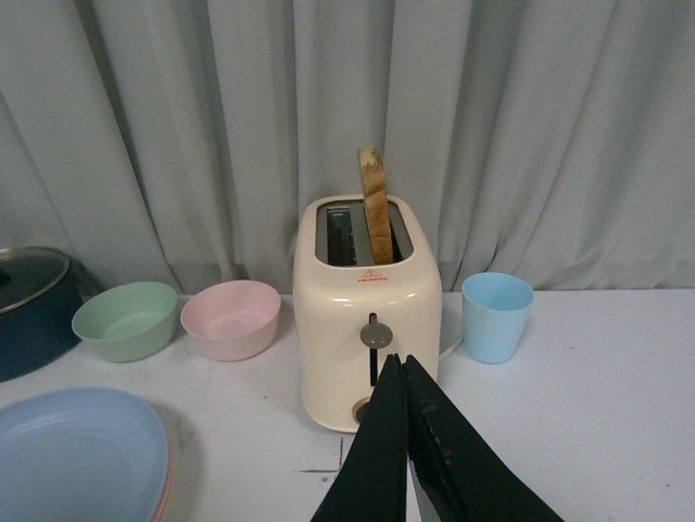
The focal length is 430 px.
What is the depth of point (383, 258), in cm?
39.2
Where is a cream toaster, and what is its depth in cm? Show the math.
Position in the image: (368, 311)
Endpoints: (294, 318), (441, 305)
Span in the image = sqrt((441 - 294)^2 + (318 - 305)^2) = 148 px
True span: about 12.4 cm
Depth = focal length * true span / span in the image = 430 * 12.4 / 148 = 36.0 cm
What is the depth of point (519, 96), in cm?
43.3
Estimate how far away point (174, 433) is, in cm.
42.2
